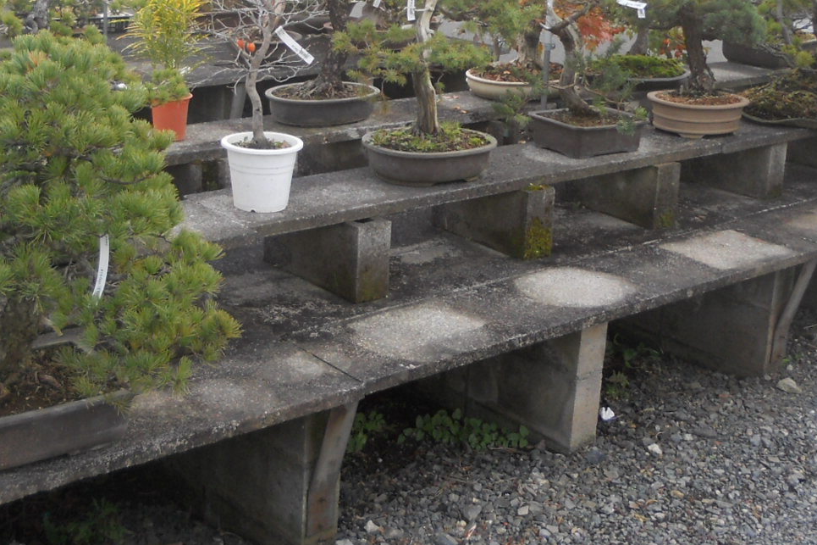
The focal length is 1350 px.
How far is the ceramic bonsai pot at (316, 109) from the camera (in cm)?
425.8
